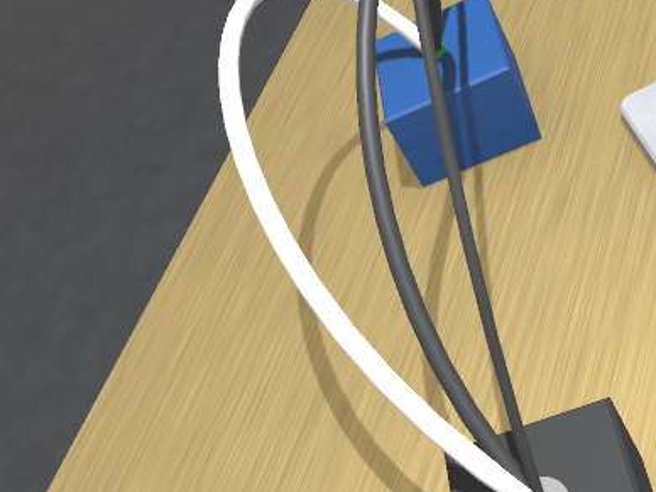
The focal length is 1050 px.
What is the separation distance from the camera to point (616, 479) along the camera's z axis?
0.43 metres

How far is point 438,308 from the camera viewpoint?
2.017 ft

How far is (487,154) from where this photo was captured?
2.206 feet

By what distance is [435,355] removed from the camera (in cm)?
44.0

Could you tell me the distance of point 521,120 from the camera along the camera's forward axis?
655 millimetres

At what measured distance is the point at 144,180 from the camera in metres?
2.16

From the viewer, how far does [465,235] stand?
1.253ft

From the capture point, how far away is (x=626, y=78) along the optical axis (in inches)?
26.26

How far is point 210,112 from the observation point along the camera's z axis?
221.2 cm
